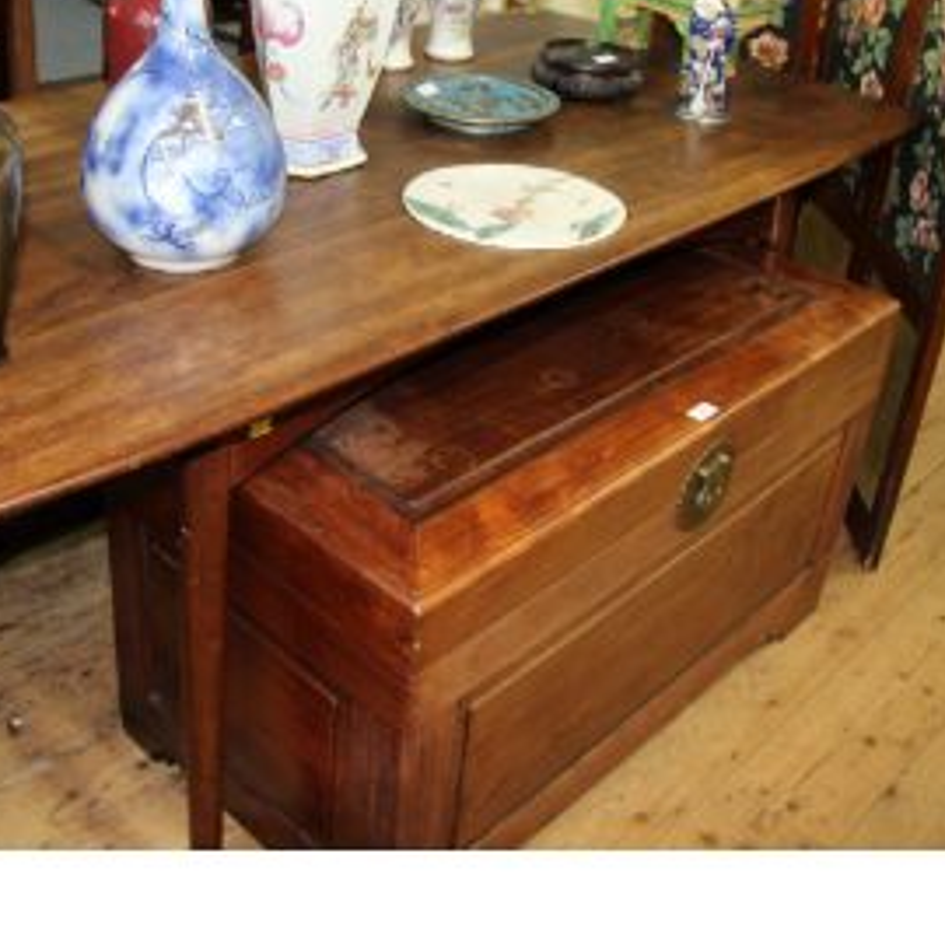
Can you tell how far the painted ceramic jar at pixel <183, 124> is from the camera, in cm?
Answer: around 174.7 centimeters
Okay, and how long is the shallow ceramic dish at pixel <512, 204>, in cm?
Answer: around 24.4 centimeters
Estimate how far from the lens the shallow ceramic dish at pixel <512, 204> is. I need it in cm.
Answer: around 206.4 centimeters
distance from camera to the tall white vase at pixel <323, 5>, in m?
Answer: around 1.980 meters
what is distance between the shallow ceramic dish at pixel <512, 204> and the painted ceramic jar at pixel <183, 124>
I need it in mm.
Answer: around 459 millimeters
